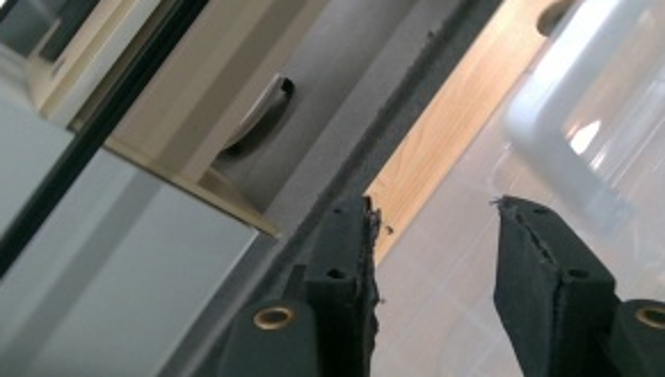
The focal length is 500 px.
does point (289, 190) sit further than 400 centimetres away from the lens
No.
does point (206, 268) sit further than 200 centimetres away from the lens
No.
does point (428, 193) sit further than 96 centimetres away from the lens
No.
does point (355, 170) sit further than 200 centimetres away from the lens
No.
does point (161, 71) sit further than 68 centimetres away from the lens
Yes.
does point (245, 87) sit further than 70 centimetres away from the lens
Yes.
